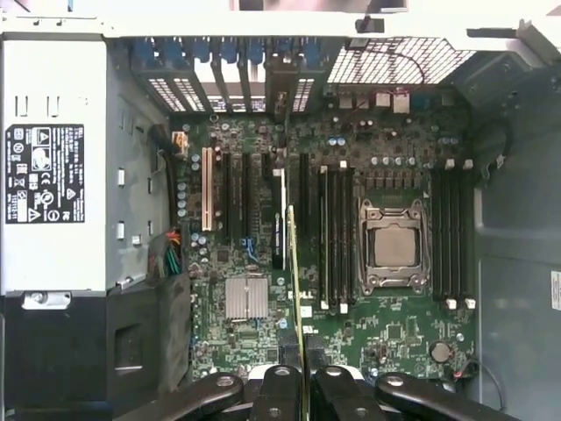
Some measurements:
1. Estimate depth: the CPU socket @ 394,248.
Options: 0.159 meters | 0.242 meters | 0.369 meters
0.369 meters
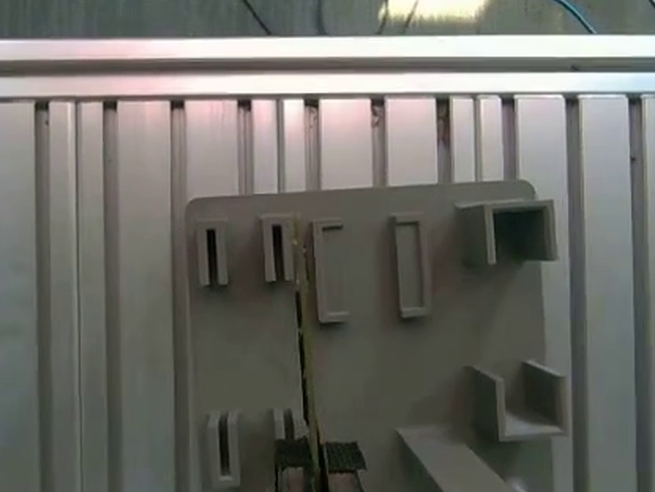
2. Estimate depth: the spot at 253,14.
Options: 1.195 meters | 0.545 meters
1.195 meters
